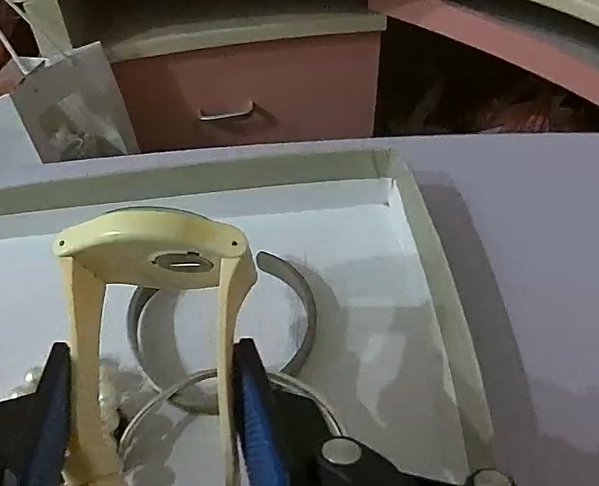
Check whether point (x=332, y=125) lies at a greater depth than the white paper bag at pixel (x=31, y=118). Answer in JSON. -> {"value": true}
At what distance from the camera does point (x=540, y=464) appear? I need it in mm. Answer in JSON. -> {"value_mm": 154}
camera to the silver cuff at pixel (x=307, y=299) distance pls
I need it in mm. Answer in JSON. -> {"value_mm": 184}
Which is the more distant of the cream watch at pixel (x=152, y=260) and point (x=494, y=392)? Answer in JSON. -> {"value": "point (x=494, y=392)"}
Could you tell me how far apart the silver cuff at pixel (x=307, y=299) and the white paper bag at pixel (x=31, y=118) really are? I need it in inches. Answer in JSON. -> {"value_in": 15.5}
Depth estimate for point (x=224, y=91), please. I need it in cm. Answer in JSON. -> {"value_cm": 58.0}
